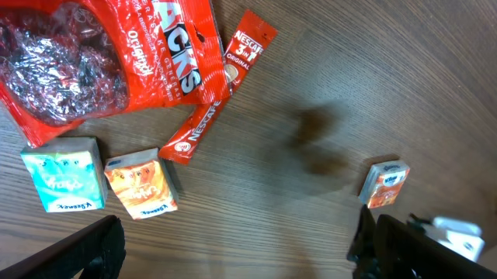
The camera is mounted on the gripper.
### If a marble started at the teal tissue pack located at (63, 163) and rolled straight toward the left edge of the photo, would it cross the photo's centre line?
no

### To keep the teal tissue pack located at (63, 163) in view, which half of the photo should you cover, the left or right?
right

